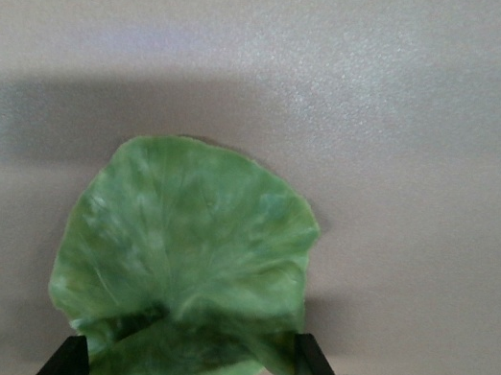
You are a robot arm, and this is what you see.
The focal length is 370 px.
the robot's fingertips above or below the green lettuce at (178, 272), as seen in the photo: below
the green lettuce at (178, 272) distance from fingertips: 1.5 in
